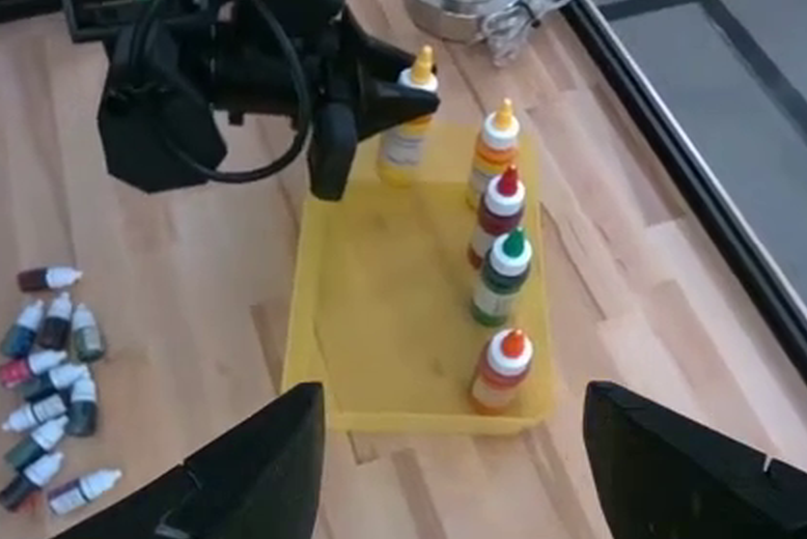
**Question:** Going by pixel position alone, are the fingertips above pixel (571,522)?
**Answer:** yes

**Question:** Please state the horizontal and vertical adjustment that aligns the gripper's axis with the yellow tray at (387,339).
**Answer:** left by 2.7 centimeters, down by 14.7 centimeters

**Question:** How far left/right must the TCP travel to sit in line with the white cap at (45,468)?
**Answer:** left by 26.9 centimeters

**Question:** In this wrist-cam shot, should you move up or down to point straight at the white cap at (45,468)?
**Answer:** down

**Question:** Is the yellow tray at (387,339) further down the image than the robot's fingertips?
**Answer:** no

